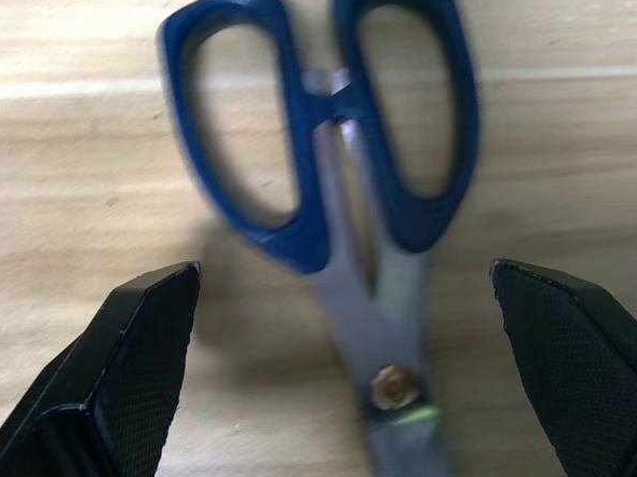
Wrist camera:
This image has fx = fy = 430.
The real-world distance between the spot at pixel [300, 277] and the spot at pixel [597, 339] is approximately 6 centimetres.
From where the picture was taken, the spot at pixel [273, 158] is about 12 centimetres away.
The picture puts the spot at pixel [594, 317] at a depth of 7 centimetres.
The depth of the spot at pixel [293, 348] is 11 centimetres.
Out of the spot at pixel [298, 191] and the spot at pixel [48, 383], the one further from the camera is the spot at pixel [298, 191].
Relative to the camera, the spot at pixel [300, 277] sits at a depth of 11 centimetres.
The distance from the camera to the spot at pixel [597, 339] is 7 centimetres.
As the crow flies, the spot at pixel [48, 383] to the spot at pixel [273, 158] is 7 centimetres.
